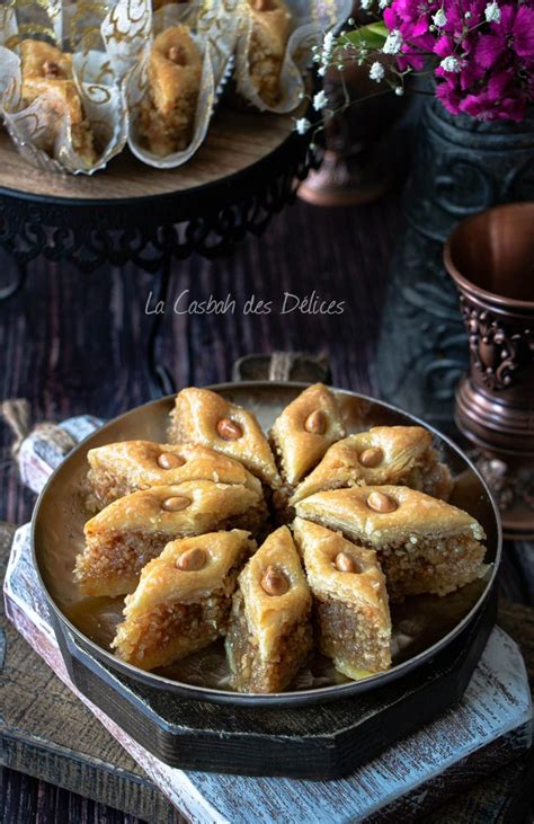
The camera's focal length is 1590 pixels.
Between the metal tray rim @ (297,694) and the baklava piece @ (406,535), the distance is 8.7 centimetres.
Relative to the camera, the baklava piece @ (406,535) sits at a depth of 69.0 centimetres.
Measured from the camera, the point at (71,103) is 81.8 centimetres away.
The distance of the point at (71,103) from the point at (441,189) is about 24.4 centimetres.
